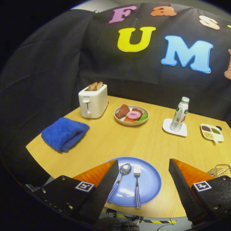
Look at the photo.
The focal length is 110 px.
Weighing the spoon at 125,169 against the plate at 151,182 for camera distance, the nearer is the plate.
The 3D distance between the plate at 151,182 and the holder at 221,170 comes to 301 millimeters.
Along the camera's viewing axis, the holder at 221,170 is 193 millimeters out.
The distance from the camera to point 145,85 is 713 millimeters.
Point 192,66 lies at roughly 461 millimeters from the camera.
